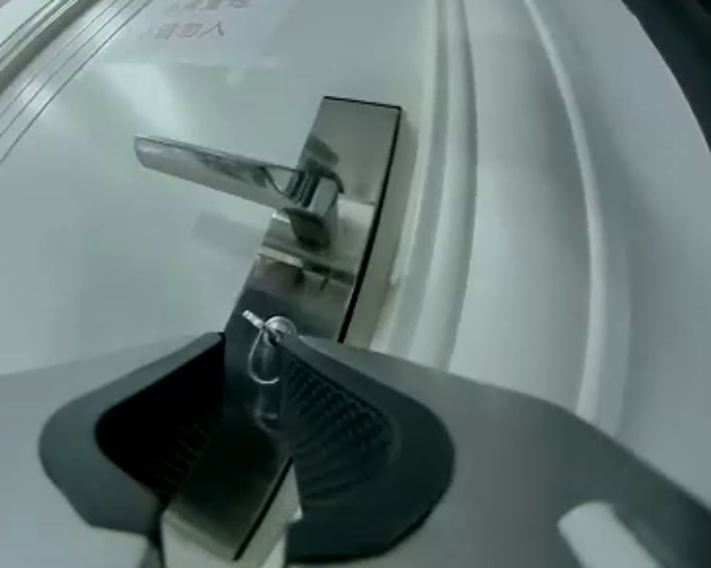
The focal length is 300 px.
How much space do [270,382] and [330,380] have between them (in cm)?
10.0

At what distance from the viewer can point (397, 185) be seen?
209 mm

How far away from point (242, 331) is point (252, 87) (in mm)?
236

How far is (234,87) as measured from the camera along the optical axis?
0.24m

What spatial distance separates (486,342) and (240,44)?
0.38m

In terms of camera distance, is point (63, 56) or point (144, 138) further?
point (63, 56)

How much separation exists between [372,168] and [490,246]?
3.91 inches

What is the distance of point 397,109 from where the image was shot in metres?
0.23

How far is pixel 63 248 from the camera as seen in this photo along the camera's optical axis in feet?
0.62

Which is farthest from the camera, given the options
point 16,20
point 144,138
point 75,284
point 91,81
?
point 16,20

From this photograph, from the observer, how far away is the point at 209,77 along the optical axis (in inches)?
9.55

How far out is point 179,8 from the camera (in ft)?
0.94

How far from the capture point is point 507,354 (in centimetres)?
15.2

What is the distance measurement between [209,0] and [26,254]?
473mm

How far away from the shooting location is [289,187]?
0.14 metres

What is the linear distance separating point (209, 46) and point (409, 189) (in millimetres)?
314

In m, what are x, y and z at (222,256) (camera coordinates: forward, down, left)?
(0.198, -0.016, 0.093)

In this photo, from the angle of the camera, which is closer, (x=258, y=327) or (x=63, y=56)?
(x=258, y=327)

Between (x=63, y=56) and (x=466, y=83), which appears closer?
(x=466, y=83)

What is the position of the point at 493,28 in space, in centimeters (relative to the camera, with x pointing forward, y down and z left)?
(21.2, -21.4, -14.8)

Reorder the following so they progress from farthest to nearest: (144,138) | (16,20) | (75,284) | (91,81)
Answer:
(16,20), (91,81), (75,284), (144,138)

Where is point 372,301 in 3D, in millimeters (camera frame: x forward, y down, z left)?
(186, 10, -10)

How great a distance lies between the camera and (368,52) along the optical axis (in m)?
0.25
